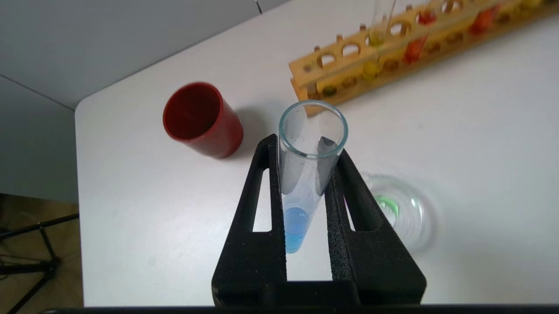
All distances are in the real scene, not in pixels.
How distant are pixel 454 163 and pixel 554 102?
13.8cm

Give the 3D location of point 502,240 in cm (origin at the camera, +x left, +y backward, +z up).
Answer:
(-24.7, -30.4, -9.3)

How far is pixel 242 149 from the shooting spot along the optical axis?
1.374 ft

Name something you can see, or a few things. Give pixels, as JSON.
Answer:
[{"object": "beaker", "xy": [404, 209]}, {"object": "tube", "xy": [295, 226]}]

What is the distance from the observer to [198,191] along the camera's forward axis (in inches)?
16.34

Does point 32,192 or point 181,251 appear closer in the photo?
point 181,251

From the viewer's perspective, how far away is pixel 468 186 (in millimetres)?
329

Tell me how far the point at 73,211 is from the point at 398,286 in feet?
5.830

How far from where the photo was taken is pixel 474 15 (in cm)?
30.6

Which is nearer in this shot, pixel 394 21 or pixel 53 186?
pixel 394 21

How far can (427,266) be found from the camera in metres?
0.314

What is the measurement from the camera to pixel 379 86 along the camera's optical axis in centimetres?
39.7

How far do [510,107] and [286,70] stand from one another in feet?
0.988

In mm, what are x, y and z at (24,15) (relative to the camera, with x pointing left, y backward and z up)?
(333, -369, 184)

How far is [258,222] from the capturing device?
0.375 meters

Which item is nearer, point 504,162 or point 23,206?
point 504,162

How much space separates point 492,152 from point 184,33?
1.586 ft

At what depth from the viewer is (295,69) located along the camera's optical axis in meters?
0.338
